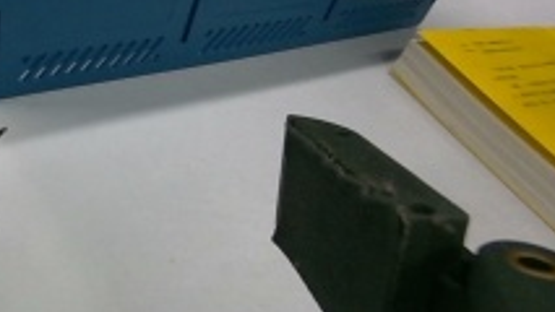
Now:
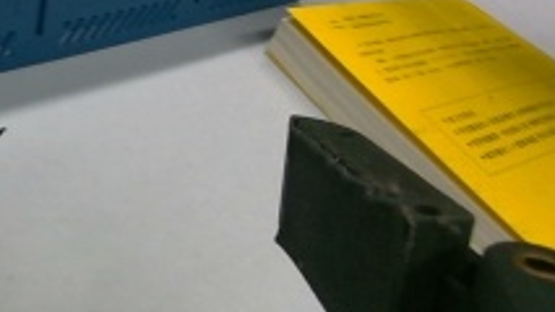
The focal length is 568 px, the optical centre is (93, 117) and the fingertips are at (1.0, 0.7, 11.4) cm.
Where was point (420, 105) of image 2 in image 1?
out of view
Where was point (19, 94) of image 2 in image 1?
[160, 96]
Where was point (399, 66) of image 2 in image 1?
[536, 92]
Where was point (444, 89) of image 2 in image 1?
out of view
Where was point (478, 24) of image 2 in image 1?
out of view
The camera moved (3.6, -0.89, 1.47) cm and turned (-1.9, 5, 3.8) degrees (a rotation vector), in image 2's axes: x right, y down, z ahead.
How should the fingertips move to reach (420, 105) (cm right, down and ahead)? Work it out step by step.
Same point in image 1: out of view, so can't triangulate
Depth ≈ 22.5 cm
Right of the camera = (x − centre x) × depth ÷ focal length = (420 − 93) × 22.5 ÷ 568 = 13.0 cm
Down from the camera = (y − centre y) × depth ÷ focal length = (105 − 117) × 22.5 ÷ 568 = -0.5 cm
Offset = (right, down, depth) − fingertips = (13.0, -0.5, 22.5) − (1.0, 0.7, 11.4) = (12.0, -1.2, 11.1) cm
Between the fingers? no
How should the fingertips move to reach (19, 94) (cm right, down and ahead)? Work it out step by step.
Same point in image 1: (160, 96)
Lens distortion: small
With the camera's turn undone = (160, 96) rotated by (1.9, -5, -3.8) degrees = (108, 75)
Shift in x = 108 − 19 = 89 px
Pixels from centre = 108 − 93 = 15 px
Depth = (focal length × move right − pixels from centre × move ahead) ÷ shift = (568 × 3.6 − 15 × 1.47) ÷ 89 = (2044.8 − 22.05) ÷ 89 = 2022.75 ÷ 89 = 22.7 cm
Right of the camera = (x − centre x) × depth ÷ focal length = (19 − 93) × 22.7 ÷ 568 = -3.0 cm
Down from the camera = (y − centre y) × depth ÷ focal length = (94 − 117) × 22.7 ÷ 568 = -0.9 cm
Offset = (right, down, depth) − fingertips = (-3.0, -0.9, 22.7) − (1.0, 0.7, 11.4) = (-4.0, -1.6, 11.3) cm
Between the fingers? no
